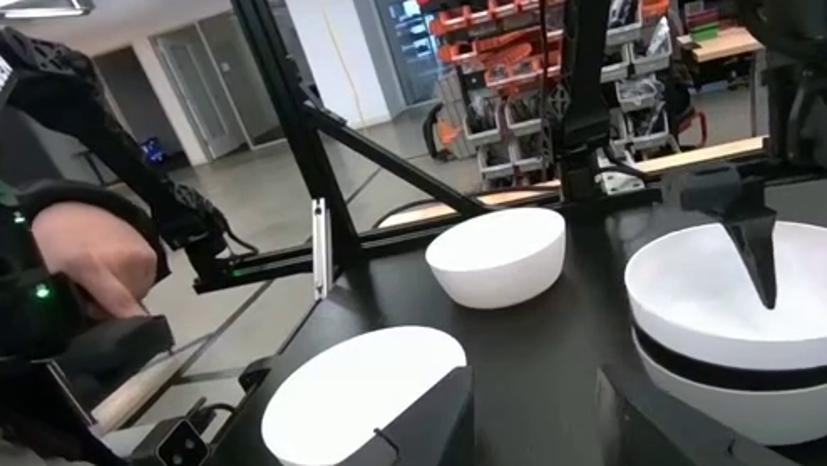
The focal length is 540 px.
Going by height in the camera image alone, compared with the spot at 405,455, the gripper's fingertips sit higher.
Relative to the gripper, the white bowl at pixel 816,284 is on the right.
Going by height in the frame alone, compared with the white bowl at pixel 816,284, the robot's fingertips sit lower.
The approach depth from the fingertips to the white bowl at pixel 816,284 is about 23.6 centimetres.
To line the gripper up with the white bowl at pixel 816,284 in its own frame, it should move 20.8 centimetres to the right and 6.2 centimetres down.
